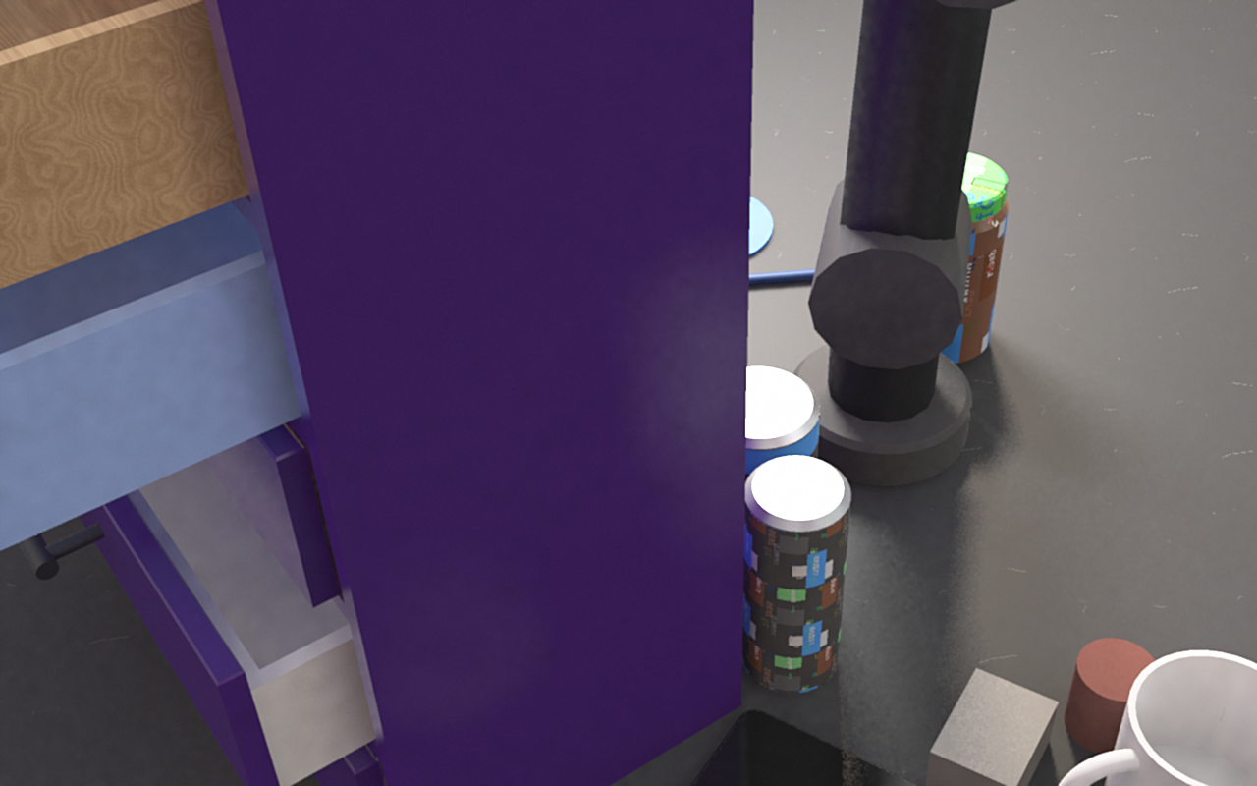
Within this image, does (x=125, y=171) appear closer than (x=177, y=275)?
Yes

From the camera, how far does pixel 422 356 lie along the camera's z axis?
574mm

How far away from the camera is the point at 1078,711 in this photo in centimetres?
81.1

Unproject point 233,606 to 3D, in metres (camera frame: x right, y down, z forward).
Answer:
(-0.192, 0.104, 0.767)

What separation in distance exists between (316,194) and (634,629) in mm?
316

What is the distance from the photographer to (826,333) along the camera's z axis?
90.8 cm

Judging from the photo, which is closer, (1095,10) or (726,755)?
(726,755)

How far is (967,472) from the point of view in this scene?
97.7 centimetres

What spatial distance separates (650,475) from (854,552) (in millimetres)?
274

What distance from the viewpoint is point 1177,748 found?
2.670 ft

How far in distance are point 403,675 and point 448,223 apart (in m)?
0.22

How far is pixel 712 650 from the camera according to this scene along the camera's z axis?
0.80 metres

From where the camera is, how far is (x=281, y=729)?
2.190ft

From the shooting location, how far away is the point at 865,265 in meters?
0.87

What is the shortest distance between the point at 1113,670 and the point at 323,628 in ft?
1.30

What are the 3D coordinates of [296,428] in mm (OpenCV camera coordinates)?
(-124, 13, 587)

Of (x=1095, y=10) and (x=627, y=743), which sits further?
(x=1095, y=10)

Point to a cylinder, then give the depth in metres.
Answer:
(1103,692), 0.792 metres
